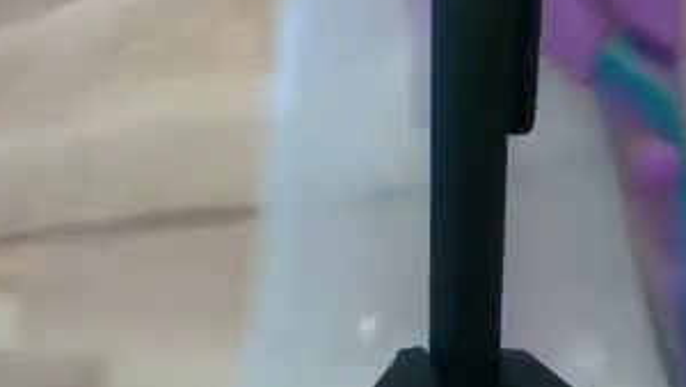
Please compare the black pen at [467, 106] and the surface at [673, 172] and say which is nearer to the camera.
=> black pen at [467, 106]
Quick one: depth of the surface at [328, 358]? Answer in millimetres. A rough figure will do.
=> 218
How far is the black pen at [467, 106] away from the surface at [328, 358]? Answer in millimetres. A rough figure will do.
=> 141
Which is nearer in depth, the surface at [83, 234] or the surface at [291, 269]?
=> surface at [291, 269]
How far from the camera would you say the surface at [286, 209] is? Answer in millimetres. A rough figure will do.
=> 230
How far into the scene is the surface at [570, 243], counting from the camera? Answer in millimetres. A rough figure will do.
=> 171
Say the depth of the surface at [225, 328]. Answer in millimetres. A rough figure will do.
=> 244
